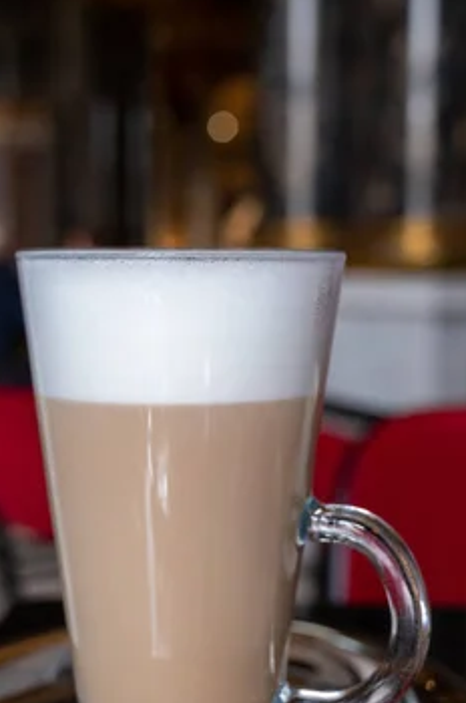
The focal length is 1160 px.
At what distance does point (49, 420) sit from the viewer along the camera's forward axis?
43 cm

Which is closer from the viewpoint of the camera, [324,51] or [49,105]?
[324,51]

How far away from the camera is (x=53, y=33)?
301 inches

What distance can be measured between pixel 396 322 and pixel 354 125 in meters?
0.66

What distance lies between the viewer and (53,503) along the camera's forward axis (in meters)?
0.45

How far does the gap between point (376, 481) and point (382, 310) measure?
2.13 meters

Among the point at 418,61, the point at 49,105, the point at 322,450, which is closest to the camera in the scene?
the point at 322,450

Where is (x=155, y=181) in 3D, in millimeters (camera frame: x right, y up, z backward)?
(-636, 1388, -9535)

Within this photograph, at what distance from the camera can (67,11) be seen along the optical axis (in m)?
7.80

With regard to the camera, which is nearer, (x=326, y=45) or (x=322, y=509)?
(x=322, y=509)

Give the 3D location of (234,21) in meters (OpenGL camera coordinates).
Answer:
(0.01, 4.08, -14.55)

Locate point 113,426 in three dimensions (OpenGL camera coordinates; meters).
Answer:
(-0.04, -0.03, -0.41)

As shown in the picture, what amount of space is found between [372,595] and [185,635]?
0.67 metres

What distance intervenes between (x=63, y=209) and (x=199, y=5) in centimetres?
730

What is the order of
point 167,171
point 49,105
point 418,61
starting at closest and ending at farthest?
point 418,61
point 49,105
point 167,171

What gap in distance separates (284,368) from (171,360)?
0.04 metres

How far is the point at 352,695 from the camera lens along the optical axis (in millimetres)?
423

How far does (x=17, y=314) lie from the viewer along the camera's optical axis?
432 centimetres

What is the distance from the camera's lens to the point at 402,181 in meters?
3.42

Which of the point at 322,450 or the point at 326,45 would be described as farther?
the point at 326,45

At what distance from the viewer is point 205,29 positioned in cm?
1474

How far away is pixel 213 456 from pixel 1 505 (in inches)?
58.0

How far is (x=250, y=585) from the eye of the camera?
416 millimetres
